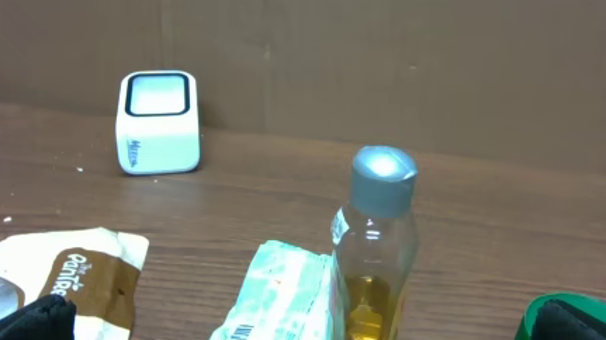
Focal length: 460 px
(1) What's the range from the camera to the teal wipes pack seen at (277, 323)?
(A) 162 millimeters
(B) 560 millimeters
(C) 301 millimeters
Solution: C
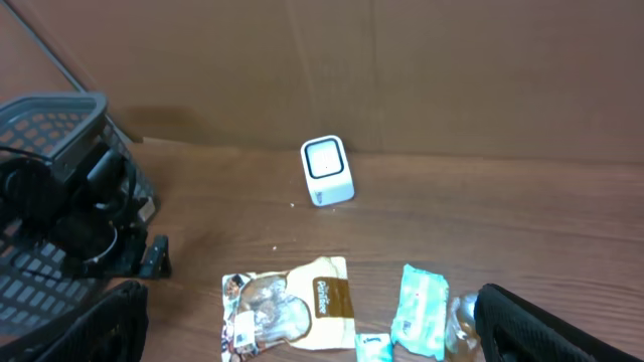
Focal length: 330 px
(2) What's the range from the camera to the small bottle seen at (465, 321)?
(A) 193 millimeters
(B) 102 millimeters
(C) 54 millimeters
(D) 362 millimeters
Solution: D
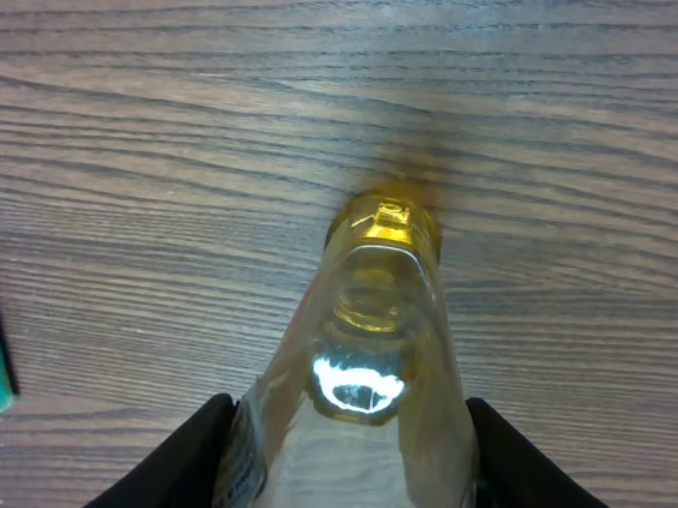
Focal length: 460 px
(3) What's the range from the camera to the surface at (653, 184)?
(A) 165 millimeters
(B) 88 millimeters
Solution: A
